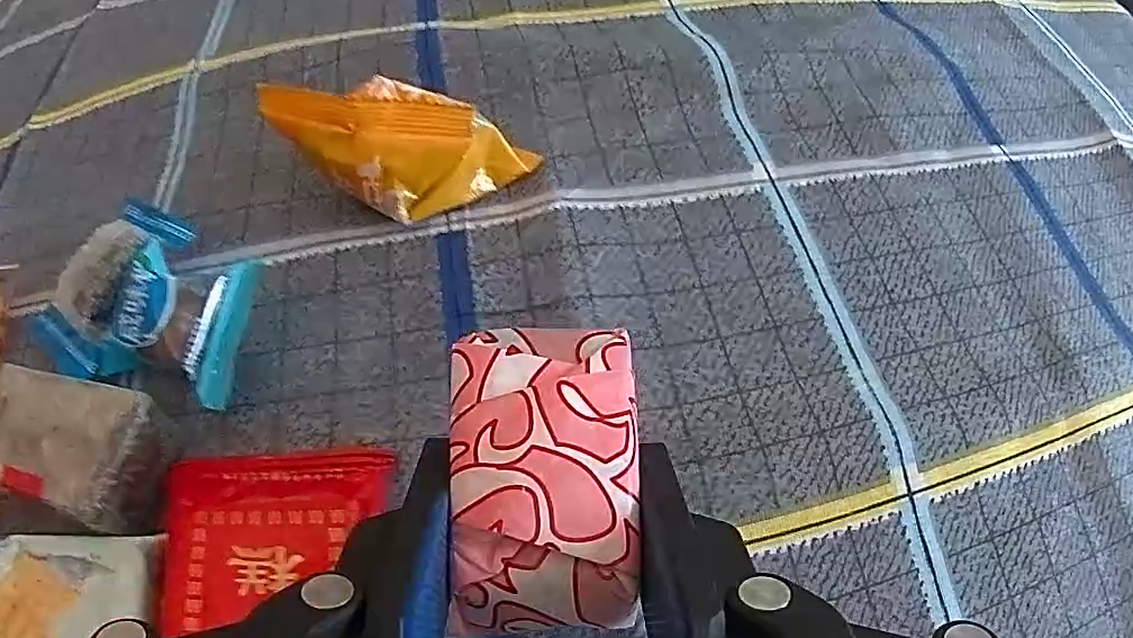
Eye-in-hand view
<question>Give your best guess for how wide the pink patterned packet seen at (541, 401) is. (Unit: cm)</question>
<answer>Maybe 2.8 cm.</answer>
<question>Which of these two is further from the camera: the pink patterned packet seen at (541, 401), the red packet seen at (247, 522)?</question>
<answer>The farther one is the red packet.</answer>
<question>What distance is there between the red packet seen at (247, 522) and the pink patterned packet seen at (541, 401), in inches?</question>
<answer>I'd say 3.4 in.</answer>
